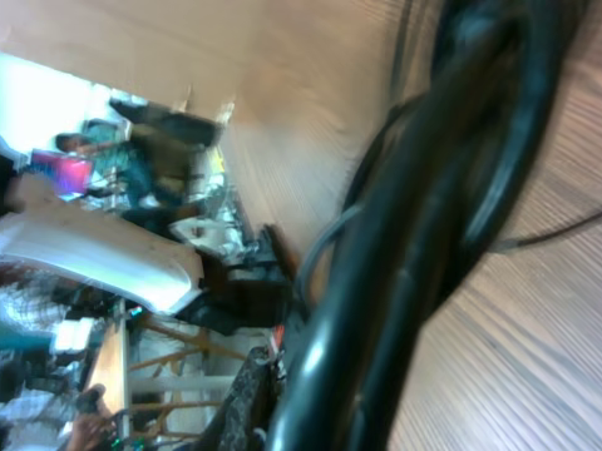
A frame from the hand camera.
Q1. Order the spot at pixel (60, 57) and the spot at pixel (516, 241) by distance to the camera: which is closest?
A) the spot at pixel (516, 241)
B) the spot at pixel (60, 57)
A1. A)

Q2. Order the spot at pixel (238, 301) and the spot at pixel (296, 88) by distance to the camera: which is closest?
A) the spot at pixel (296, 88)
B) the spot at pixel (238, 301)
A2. B)

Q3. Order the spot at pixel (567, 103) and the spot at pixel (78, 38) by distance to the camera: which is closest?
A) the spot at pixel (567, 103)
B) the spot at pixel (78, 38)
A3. A)

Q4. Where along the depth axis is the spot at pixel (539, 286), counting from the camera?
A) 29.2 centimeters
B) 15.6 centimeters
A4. A)

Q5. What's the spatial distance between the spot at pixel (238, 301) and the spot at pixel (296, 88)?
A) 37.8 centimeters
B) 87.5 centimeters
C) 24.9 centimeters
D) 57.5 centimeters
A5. A)

